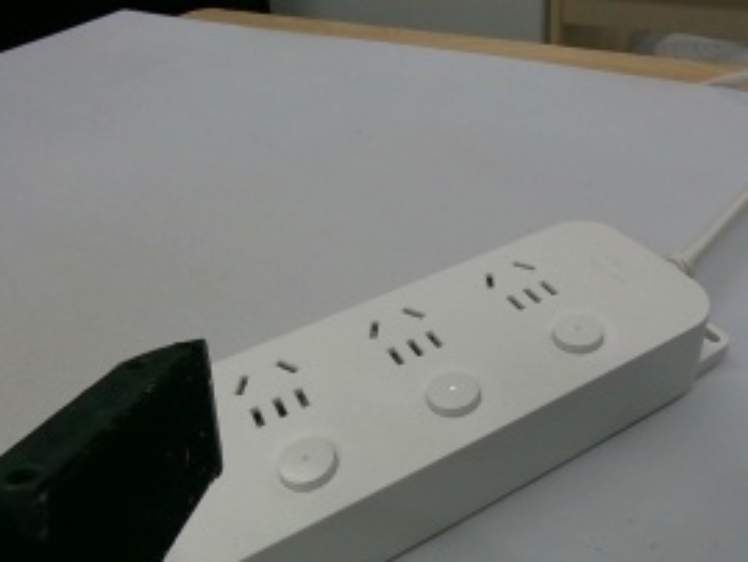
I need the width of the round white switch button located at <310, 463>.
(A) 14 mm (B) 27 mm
A
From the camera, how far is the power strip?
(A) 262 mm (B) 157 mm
B
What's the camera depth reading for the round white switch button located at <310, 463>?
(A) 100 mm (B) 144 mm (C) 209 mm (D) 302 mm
B
